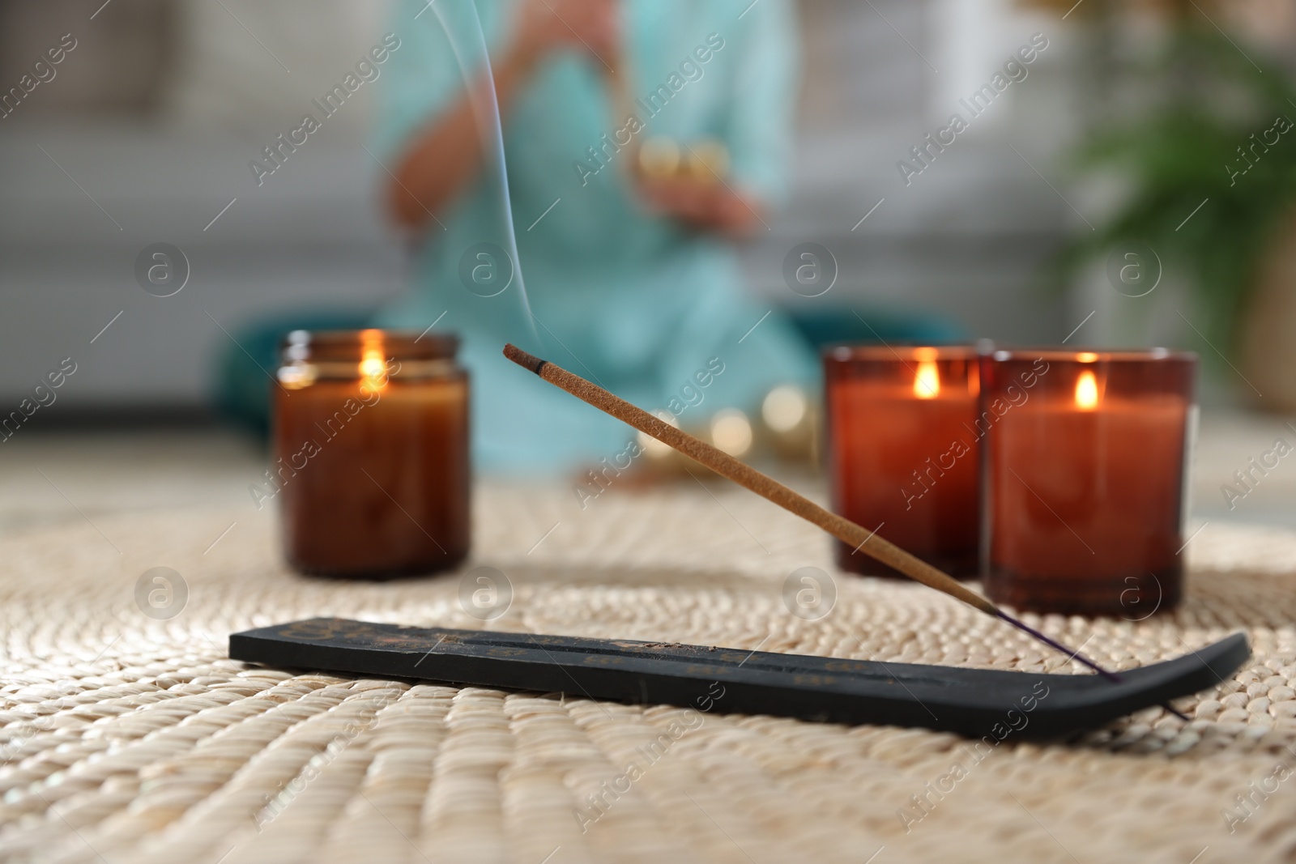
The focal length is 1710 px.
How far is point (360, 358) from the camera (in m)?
0.581
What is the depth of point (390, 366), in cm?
58.1
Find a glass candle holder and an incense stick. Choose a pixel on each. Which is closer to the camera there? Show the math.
Glass candle holder: at (1085, 479), depth ≈ 49.9 cm
Incense stick: at (779, 495), depth ≈ 42.1 cm
Comparison: 42.1 < 49.9
Closer to the camera: incense stick
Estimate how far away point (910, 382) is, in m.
0.572
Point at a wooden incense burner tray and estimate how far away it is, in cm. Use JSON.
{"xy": [743, 680], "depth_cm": 40.5}
